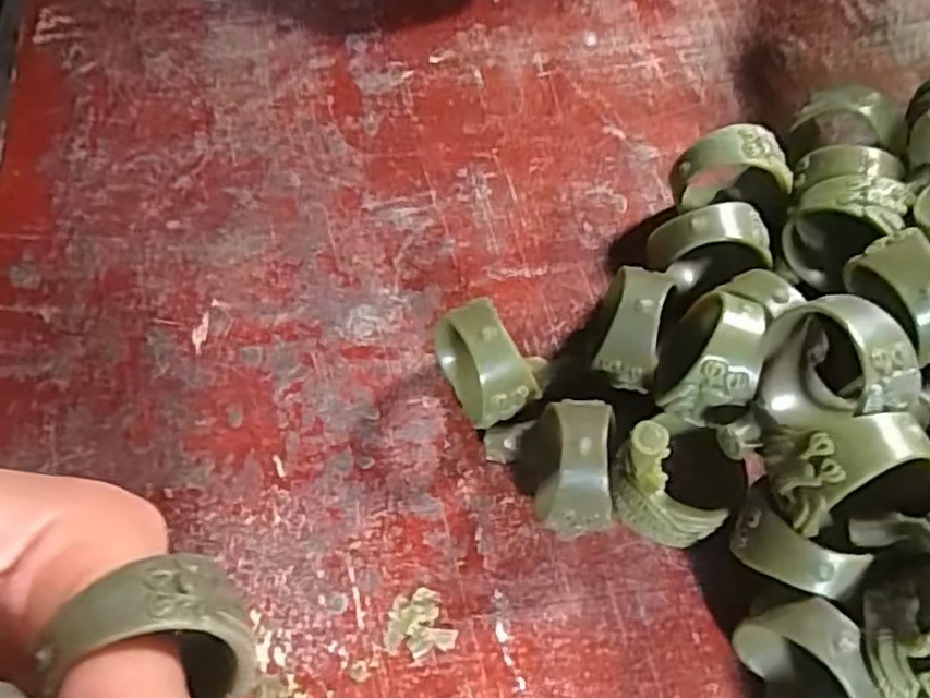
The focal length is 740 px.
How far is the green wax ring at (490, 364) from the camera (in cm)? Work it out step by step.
Edges: (447, 311), (520, 412)
Physical span ≈ 2.8 cm
Span in pixels = √((520 − 447)² + (412 − 311)²) = 125 px
Depth = focal length × physical span / span in pixels = 740 × 2.8 / 125 = 16.6 cm
